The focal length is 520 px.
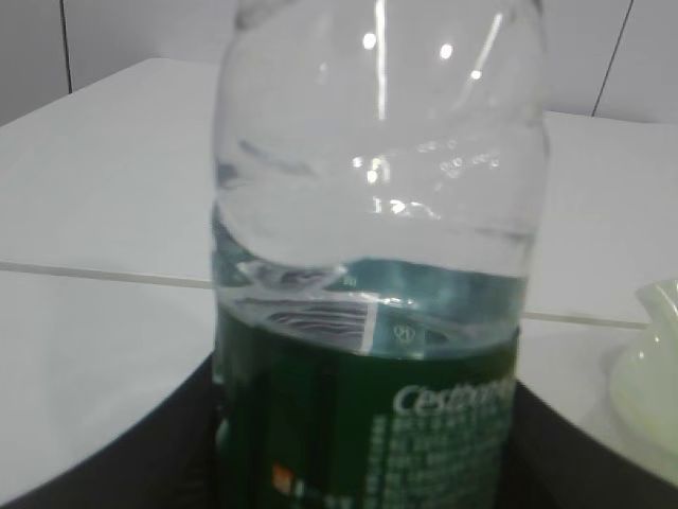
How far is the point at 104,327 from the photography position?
20.7 cm

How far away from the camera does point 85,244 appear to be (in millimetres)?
262

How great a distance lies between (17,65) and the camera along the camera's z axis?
2.503 feet

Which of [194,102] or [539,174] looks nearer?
[539,174]

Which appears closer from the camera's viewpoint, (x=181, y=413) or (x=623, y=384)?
(x=181, y=413)

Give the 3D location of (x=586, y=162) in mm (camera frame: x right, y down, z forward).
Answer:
(249, -75, 531)

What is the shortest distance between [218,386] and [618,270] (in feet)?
0.964

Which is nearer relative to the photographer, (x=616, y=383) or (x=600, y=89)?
(x=616, y=383)

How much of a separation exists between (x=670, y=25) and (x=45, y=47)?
2.943 ft

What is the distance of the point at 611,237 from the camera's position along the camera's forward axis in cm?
36.3

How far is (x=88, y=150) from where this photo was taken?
1.254 ft

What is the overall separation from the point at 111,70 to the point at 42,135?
41.9cm

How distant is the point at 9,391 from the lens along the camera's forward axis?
0.172 meters

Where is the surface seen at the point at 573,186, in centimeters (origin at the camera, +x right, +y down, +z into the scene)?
(20.3, -4.4, 45.6)

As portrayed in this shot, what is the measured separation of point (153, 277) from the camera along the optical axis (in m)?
0.243

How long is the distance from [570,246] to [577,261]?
22 mm

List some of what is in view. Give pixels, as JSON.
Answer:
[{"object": "water bottle", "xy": [376, 266]}]

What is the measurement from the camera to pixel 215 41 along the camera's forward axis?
749 millimetres
